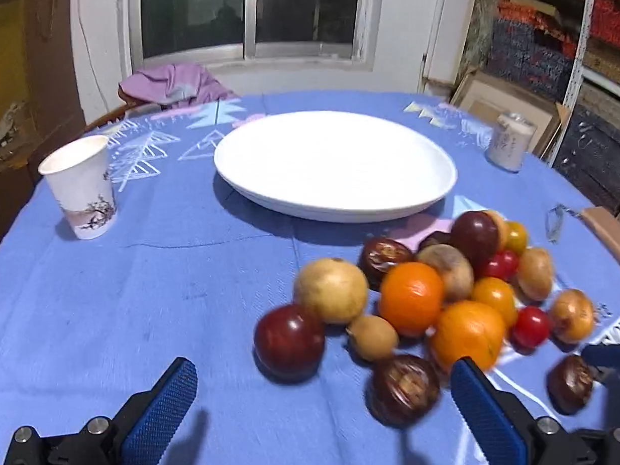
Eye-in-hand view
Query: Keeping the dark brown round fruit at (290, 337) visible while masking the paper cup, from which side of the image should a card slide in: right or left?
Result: left
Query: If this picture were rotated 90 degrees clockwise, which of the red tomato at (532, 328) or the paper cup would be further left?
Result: the red tomato
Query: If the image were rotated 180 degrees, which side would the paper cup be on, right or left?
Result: right
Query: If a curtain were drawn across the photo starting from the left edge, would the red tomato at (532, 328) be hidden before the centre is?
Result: no
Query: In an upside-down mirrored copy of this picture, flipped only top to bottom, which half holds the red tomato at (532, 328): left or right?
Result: right
